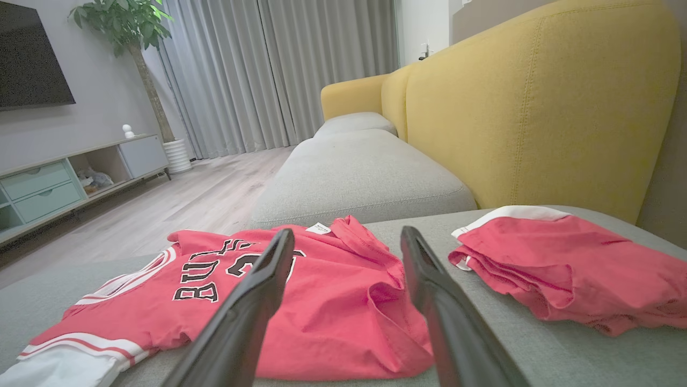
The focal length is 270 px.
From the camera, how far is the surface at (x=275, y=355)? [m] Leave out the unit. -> 0.20
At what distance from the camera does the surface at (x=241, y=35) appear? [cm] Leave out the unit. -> 313
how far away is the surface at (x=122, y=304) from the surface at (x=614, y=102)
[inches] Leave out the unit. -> 31
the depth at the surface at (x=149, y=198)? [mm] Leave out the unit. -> 2254
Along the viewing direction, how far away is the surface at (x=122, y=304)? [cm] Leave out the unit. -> 30
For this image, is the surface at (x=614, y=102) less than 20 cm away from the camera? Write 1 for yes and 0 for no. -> 0
